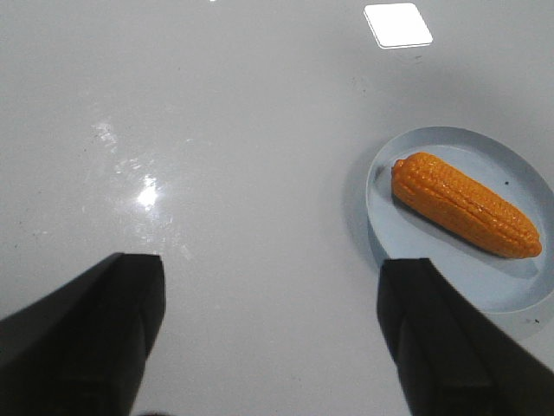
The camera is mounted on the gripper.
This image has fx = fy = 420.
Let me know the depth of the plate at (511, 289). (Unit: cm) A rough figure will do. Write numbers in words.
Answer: thirty-six centimetres
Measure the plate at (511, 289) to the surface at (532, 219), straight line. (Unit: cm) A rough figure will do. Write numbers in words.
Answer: eight centimetres
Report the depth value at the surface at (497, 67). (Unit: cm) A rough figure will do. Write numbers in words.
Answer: fifty-one centimetres
